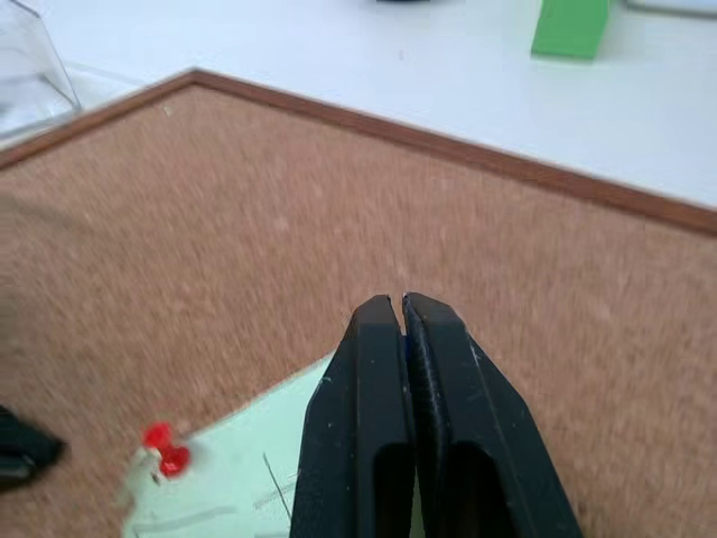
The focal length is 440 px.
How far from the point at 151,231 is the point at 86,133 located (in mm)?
106

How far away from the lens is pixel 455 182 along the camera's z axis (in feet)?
0.656

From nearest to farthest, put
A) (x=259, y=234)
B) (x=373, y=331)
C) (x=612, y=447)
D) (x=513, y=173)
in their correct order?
(x=373, y=331) < (x=612, y=447) < (x=259, y=234) < (x=513, y=173)

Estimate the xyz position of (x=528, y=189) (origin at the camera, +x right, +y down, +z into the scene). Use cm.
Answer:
(7.8, -3.5, 19.5)

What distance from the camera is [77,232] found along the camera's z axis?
0.585 ft

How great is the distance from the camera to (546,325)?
14.0 cm

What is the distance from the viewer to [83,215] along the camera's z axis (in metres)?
0.186

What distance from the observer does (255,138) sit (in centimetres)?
23.2

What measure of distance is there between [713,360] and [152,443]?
0.516 ft

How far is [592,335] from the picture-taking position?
0.451ft

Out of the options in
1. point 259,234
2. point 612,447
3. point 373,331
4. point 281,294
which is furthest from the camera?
point 259,234

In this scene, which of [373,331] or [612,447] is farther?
[612,447]

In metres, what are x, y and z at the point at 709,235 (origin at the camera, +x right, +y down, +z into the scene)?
(0.139, -0.013, 0.171)

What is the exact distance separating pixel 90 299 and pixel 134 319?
2.1 cm

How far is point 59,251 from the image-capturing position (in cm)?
17.0

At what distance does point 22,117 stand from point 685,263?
0.361m

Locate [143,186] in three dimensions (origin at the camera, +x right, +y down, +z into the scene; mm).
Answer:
(-96, -38, 201)

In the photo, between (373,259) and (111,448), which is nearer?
(111,448)

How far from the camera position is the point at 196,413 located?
121mm

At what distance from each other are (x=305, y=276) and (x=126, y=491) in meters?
0.082

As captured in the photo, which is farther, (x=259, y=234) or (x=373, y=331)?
(x=259, y=234)

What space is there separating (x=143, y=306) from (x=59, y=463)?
0.173 feet

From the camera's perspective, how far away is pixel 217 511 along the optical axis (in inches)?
4.04
